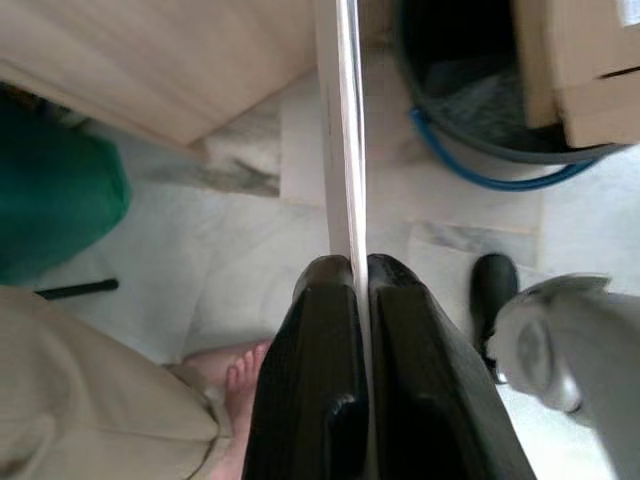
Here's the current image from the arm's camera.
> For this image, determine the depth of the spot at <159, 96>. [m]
0.487 m.
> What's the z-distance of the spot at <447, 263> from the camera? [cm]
63.8 cm.
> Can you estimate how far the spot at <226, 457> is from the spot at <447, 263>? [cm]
41.6 cm.
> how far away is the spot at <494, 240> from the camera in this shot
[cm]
62.2 cm.
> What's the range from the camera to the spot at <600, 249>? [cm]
58.4 cm.
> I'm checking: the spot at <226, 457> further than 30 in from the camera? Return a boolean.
False
